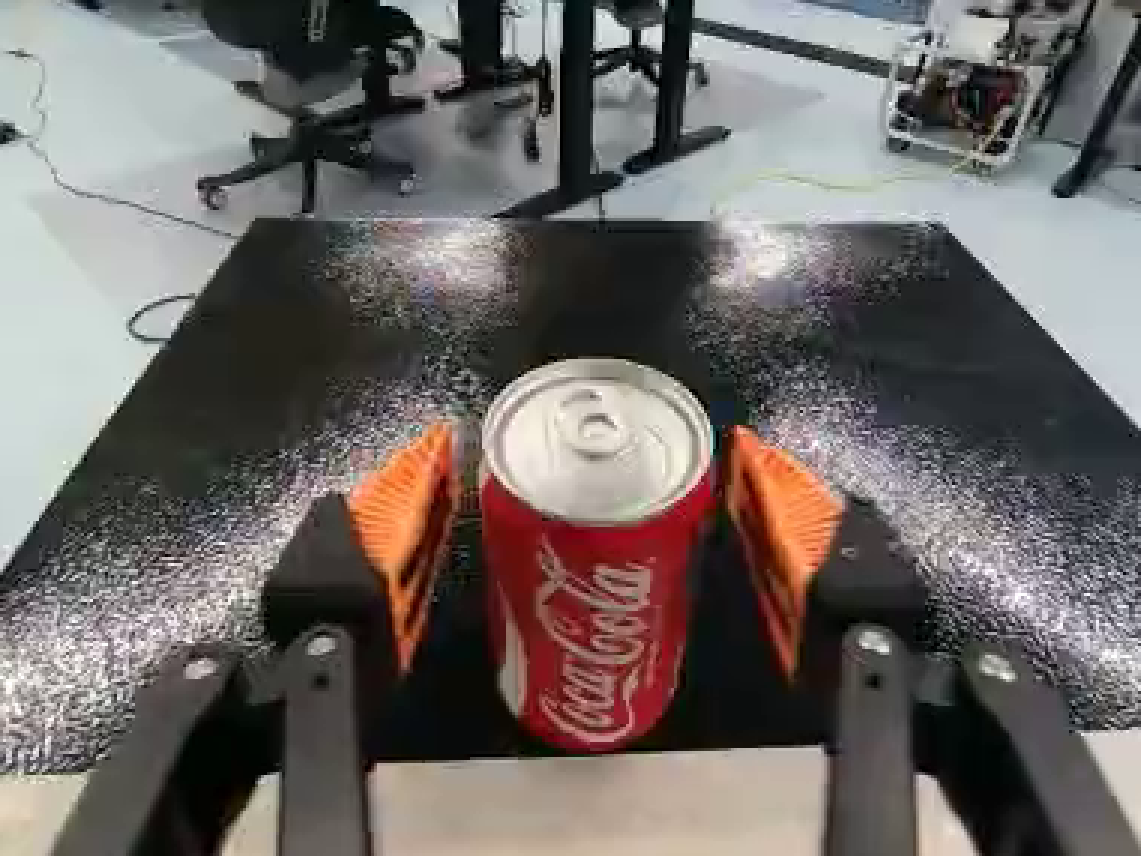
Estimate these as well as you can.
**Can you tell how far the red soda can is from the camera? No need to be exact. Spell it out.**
One hundred sixty-five millimetres.

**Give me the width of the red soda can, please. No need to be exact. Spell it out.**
Fifty-one millimetres.

